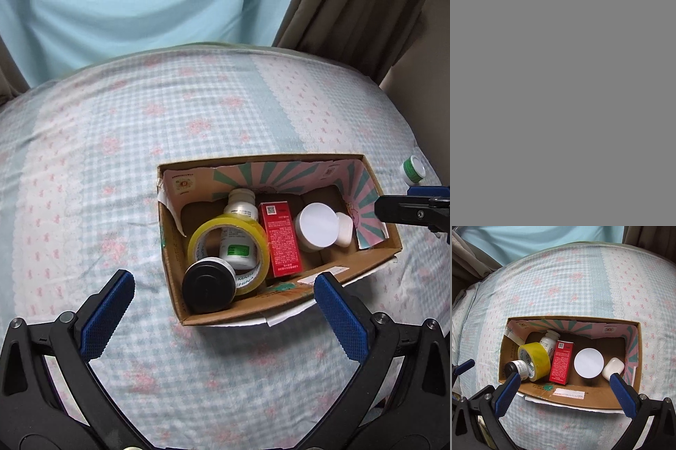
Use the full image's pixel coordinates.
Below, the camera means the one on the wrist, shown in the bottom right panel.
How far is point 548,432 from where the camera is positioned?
0.23m

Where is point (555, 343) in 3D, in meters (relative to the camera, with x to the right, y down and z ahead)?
(-0.021, 0.014, 0.269)

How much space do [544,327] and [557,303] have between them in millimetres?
107

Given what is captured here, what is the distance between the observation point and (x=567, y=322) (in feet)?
0.72

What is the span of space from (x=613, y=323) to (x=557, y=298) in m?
0.21

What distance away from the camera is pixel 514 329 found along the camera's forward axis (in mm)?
265

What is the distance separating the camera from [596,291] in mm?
303

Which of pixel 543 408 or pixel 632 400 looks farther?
pixel 543 408

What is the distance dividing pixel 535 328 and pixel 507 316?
0.637 feet

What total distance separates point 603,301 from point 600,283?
3.08 inches

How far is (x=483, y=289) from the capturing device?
0.54 meters

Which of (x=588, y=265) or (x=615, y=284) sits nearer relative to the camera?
(x=615, y=284)

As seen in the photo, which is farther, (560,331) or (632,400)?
(560,331)

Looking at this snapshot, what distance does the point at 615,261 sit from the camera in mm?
315

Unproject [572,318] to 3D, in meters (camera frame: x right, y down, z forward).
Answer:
(0.016, -0.039, 0.203)

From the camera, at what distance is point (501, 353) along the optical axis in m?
0.24

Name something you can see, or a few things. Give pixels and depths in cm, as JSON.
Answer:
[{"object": "cardboard box", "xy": [592, 400], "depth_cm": 16.8}, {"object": "red box", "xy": [561, 362], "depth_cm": 24.5}]

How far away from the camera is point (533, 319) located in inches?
9.29
